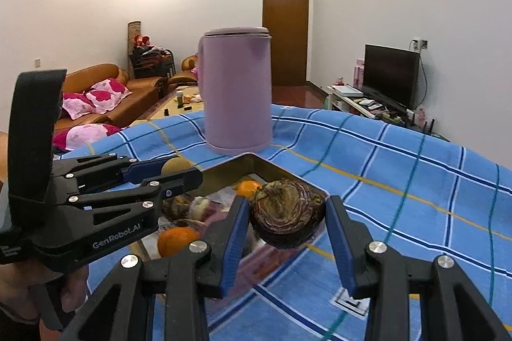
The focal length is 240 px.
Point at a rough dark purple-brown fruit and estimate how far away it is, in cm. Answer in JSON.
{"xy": [288, 212], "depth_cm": 11.4}
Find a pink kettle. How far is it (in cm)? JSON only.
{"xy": [232, 56], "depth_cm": 36.4}
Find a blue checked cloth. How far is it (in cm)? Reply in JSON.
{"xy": [273, 331], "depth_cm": 14.9}
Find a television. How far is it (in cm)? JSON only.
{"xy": [390, 70], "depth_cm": 178.4}
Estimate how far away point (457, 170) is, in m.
0.306
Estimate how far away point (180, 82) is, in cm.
323.6
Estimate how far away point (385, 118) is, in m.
1.610
